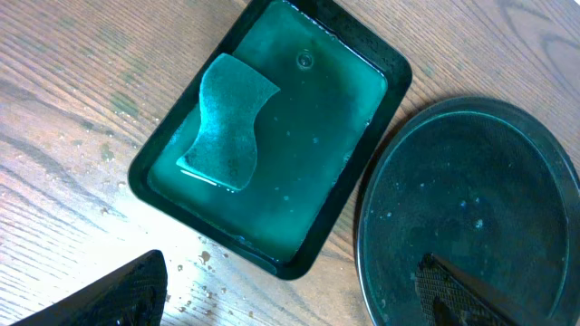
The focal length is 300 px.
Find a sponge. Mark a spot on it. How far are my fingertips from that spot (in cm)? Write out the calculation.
Where the fingertips would meet: at (288, 267), depth ≈ 9.5 cm
Sponge: at (236, 91), depth ≈ 27.7 cm
Forward = object depth − fingertip depth = 27.7 − 9.5 = 18.2 cm
Right of the fingertips ≈ -5.1 cm
Down from the fingertips ≈ -10.2 cm
Total distance = √(forward² + right² + down²) = √(18.2² + (-5.1)² + (-10.2)²) = 21.5 cm
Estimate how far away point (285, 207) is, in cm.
31.5
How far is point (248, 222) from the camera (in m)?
0.304
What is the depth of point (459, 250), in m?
0.367
